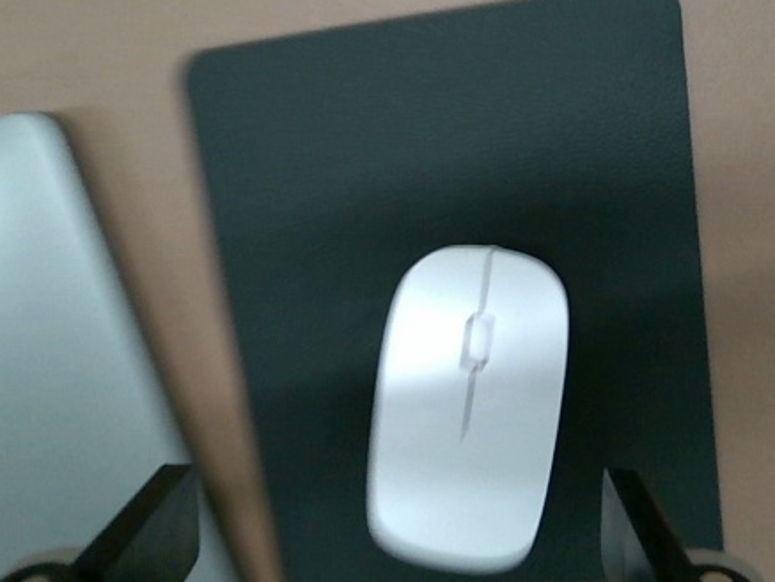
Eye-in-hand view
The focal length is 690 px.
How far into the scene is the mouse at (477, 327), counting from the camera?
About 22.4 cm
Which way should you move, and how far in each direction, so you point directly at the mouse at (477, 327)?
Right: 2.1 cm and up: 2.3 cm
